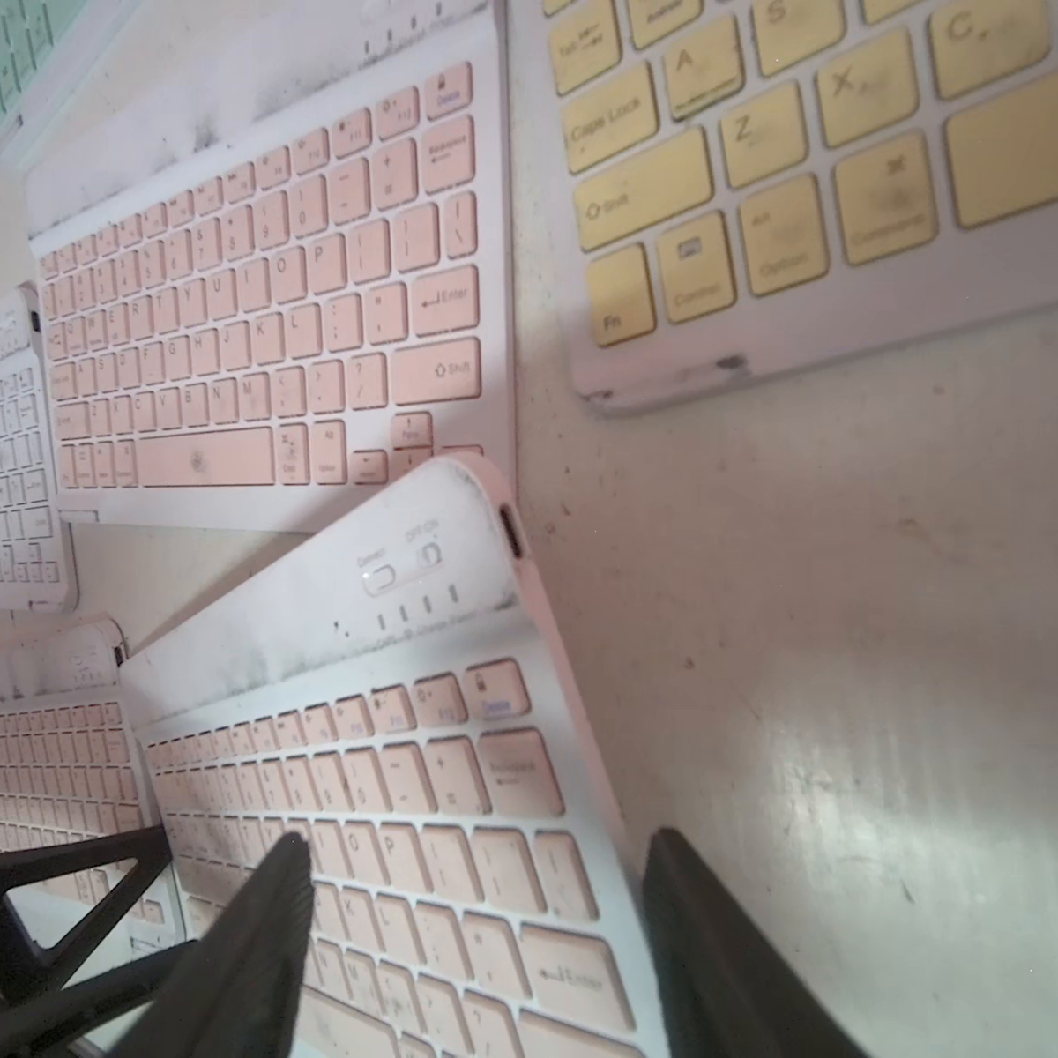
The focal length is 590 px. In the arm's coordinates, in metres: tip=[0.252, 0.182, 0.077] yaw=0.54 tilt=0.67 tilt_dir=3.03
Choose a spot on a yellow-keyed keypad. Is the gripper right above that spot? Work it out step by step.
Yellow-keyed keypad: pixel (763, 137)
Where the gripper would land: (557, 787)
Offset right in the picture ≈ 0.029 m
Offset up in the picture ≈ 0.124 m
Picture right, in the arm's axes = (cos(yaw), sin(yaw)) = (cos(0.54), sin(0.54)) = (0.858, 0.514)
Picture up, in the arm's axes = (-sin(yaw), cos(yaw)) = (-0.514, 0.858)
Move = offset right × picture right + offset up × picture up = 0.029 × (0.858, 0.514) + 0.124 × (-0.514, 0.858) = (-0.039, 0.121) m
New position = tip + move = (0.252, 0.182) + (-0.039, 0.121) = (0.213, 0.303) m
Length of the move = √((-0.039)² + 0.121²) = 0.127 m
Lined up (within 0.02 m)? 0.127 ≥ 0.02, so no
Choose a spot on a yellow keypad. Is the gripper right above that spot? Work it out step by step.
Yellow keypad: pixel (869, 90)
Where the gripper would land: (557, 787)
Offset right in the picture ≈ 0.047 m
Offset up in the picture ≈ 0.128 m
Picture right, in the arm's axes = (cos(yaw), sin(yaw)) = (cos(0.54), sin(0.54)) = (0.858, 0.514)
Picture up, in the arm's axes = (-sin(yaw), cos(yaw)) = (-0.514, 0.858)
Move = offset right × picture right + offset up × picture up = 0.047 × (0.858, 0.514) + 0.128 × (-0.514, 0.858) = (-0.025, 0.134) m
New position = tip + move = (0.252, 0.182) + (-0.025, 0.134) = (0.227, 0.316) m
Length of the move = √((-0.025)² + 0.134²) = 0.136 m
Lined up (within 0.02 m)? 0.136 ≥ 0.02, so no
